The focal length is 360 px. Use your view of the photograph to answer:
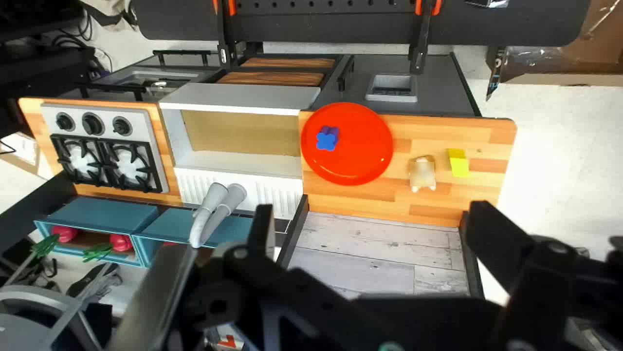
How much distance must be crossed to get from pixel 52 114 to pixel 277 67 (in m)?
0.60

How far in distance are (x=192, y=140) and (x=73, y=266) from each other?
2.28 metres

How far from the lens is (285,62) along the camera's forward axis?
111.6 centimetres

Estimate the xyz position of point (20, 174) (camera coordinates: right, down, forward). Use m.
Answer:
(-1.628, -0.007, 2.000)

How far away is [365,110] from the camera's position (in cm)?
64.8

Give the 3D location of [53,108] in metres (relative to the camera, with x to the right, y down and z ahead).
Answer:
(-0.652, -0.171, 0.904)

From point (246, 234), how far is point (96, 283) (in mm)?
1939

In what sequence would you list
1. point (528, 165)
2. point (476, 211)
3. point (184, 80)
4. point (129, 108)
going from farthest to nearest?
1. point (528, 165)
2. point (184, 80)
3. point (129, 108)
4. point (476, 211)

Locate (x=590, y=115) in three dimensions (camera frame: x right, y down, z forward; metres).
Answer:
(0.881, -0.192, 1.129)

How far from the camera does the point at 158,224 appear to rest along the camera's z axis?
3.026 ft

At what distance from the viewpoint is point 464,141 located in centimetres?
63.7

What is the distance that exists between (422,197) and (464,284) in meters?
0.18

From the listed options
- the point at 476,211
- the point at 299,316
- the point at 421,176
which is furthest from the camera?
the point at 421,176

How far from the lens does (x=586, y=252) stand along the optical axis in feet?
4.51

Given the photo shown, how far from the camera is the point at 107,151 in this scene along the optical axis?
92.8cm

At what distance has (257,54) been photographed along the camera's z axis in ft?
3.96

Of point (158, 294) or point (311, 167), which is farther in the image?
point (311, 167)

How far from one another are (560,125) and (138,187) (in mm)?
1312

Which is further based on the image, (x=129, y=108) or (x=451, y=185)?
(x=129, y=108)

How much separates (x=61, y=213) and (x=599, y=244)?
1814 millimetres

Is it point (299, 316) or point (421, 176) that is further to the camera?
point (421, 176)

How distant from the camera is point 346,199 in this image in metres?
0.77

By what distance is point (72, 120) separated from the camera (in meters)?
0.91
